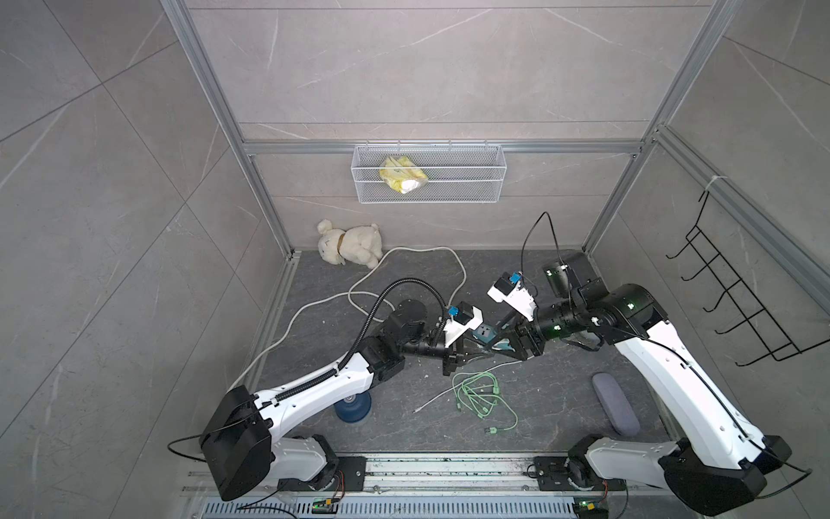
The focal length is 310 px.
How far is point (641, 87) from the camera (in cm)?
83.2
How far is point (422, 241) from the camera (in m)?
1.240
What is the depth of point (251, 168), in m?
0.975
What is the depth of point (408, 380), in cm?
89.9
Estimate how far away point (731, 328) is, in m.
0.681
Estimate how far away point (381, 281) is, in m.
1.139
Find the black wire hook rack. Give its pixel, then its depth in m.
(732, 285), 0.687 m
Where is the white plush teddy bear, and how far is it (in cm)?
(361, 244), 111.2 cm
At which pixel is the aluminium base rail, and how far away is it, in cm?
(509, 485), 74.3 cm
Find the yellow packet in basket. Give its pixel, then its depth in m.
(399, 171), 0.871 m
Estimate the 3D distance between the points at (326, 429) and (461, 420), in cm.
35.4
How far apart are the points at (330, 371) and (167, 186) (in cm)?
57.7
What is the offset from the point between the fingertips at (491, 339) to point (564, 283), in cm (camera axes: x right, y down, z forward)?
9.2, -11.5, -12.3
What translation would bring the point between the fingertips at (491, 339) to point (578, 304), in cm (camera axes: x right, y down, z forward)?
10.3, -8.3, -14.7
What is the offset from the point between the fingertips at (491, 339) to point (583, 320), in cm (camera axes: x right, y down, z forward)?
10.6, -6.0, -15.6
